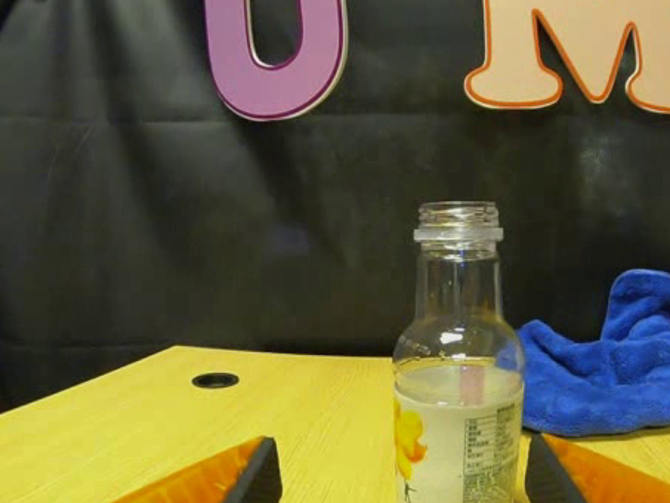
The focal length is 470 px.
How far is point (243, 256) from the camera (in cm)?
55.7
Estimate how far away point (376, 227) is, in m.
0.537
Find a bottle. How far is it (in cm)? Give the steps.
Location: (457, 348)
Edge pixels: (394, 379), (522, 379)
Span in the image = 522 − 394 = 128 px
Physical span ≈ 5.1 cm
Distance from the camera = focal length × physical span ÷ span in the image = 470 × 5.1 ÷ 128 = 18.7 cm
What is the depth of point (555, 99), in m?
0.498
